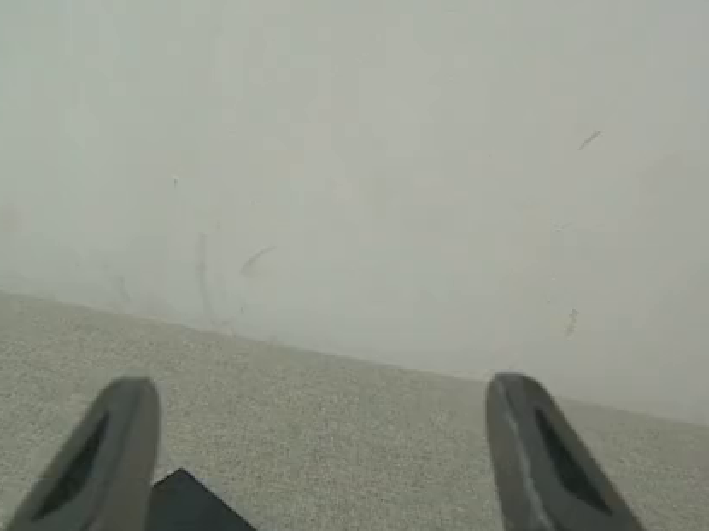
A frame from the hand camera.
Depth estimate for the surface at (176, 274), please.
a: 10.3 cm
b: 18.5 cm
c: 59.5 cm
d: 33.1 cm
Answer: c
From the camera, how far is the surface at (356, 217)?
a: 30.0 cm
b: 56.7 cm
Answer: b
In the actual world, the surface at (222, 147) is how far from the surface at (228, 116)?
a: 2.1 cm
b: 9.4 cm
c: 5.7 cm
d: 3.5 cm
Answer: a
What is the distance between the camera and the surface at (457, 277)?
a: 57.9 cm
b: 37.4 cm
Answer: a
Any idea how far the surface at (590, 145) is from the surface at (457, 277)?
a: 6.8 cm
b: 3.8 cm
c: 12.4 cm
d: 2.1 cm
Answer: c
